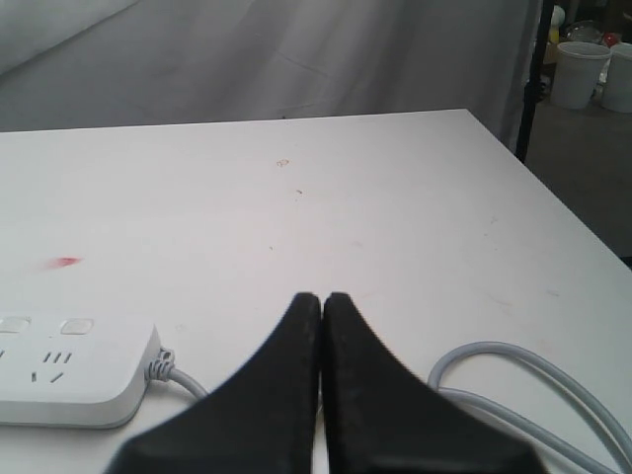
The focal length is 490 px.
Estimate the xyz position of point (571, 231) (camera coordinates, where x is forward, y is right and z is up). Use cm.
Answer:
(45.7, 23.8, -1.6)

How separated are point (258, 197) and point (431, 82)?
59.9 centimetres

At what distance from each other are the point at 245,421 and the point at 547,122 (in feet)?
8.980

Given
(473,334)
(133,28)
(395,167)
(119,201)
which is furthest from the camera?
(133,28)

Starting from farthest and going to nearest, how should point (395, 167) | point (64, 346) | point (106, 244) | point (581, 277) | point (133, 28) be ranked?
point (133, 28), point (395, 167), point (106, 244), point (581, 277), point (64, 346)

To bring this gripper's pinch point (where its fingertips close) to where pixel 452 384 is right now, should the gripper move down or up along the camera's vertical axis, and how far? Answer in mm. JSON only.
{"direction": "down", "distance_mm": 77}

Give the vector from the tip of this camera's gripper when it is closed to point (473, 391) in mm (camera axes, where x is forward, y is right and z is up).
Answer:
(193, 100, -80)

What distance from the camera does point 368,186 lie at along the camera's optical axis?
531 mm

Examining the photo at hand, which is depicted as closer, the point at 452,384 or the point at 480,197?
the point at 452,384

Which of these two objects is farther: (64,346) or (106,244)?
(106,244)

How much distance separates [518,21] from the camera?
3.045 ft

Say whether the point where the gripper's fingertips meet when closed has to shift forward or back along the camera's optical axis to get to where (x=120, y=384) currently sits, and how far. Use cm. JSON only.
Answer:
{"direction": "forward", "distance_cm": 16.6}

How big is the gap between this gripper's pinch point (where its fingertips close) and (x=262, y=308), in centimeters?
26.2

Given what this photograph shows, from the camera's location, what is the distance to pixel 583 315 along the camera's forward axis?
1.209 feet

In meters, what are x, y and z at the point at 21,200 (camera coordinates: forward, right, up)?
(0.507, -0.303, 0.014)

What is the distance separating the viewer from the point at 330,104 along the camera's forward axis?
0.980 m

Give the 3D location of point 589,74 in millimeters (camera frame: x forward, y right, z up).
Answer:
(2570, 1432, 730)

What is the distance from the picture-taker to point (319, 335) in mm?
97

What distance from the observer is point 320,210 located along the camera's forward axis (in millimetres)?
489

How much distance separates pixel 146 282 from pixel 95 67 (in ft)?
2.051

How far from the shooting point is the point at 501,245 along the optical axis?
44.1cm

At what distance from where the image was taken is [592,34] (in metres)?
2.990

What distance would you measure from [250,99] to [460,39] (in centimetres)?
41.8

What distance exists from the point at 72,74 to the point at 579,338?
880mm

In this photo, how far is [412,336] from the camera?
352 mm

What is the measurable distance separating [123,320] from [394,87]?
2.560ft
